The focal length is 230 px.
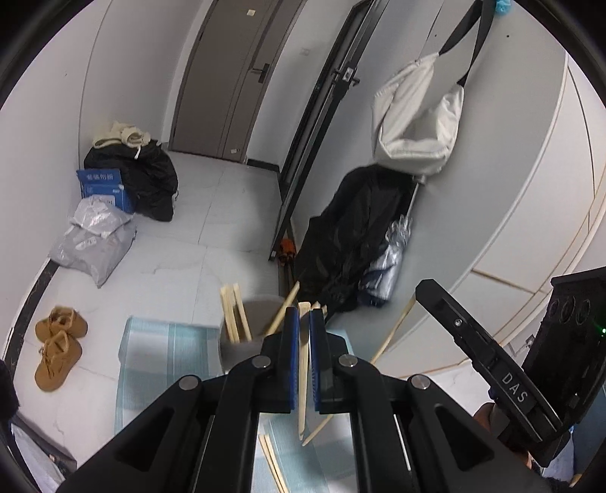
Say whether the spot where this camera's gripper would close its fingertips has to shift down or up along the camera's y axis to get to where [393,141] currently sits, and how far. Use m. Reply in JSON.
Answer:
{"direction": "up", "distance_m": 0.269}

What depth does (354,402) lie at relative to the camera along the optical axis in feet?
0.212

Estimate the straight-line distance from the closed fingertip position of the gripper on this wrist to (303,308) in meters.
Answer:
0.007

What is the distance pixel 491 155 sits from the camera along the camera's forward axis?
1.003 feet

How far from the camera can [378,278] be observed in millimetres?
507

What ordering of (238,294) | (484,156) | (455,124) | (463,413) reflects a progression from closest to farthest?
(463,413)
(238,294)
(484,156)
(455,124)

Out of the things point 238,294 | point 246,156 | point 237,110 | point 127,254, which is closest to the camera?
point 238,294

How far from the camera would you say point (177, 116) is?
5.845ft

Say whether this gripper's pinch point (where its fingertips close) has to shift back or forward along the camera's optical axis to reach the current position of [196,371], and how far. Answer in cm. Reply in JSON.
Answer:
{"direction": "forward", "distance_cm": 19.1}

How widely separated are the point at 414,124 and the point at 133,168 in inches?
45.59

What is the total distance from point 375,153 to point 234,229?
109.7 cm

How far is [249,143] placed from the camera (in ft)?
7.074

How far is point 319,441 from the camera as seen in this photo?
0.295 m

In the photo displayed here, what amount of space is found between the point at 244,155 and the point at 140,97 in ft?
4.251

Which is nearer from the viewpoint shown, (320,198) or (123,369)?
(123,369)

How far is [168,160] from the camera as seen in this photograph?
102.1cm

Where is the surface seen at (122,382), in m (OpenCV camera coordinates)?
(-0.279, 0.192, 0.243)

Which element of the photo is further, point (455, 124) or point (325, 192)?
point (325, 192)

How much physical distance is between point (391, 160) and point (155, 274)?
39.72 inches

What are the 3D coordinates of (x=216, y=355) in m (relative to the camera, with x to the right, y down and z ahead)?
(-0.149, 0.166, 0.360)

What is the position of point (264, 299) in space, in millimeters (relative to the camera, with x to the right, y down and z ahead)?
(-44, 48, 270)

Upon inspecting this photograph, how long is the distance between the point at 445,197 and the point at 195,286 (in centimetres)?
97.6

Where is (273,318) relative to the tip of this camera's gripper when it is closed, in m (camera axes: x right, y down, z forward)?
(-0.036, 0.040, 0.155)

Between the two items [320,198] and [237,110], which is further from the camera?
[237,110]

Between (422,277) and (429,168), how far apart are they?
23.5 cm

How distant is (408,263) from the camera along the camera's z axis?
0.518 metres

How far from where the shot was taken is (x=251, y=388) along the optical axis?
0.218 ft
